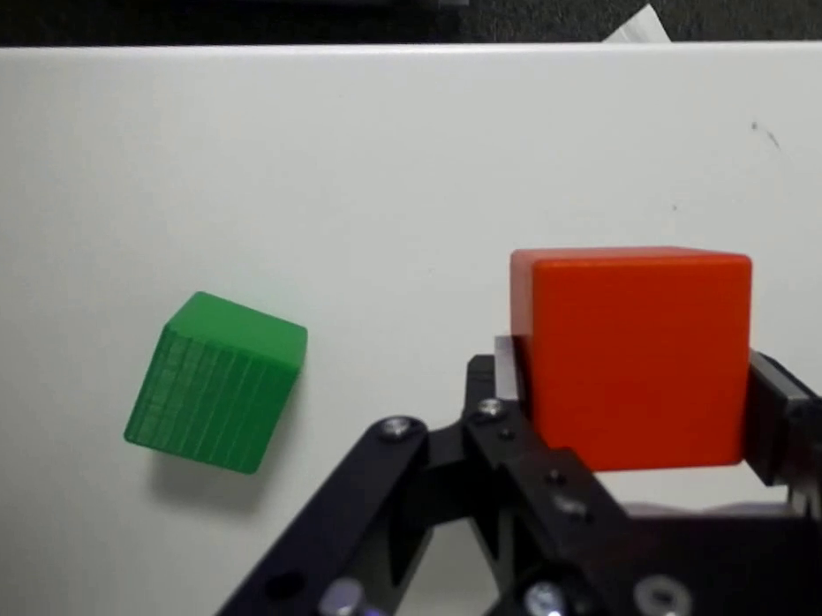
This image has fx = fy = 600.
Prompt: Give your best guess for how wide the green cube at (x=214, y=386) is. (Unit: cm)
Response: Roughly 4.9 centimeters.

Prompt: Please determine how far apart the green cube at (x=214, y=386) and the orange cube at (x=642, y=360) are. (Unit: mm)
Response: Roughly 161 millimeters in a straight line.

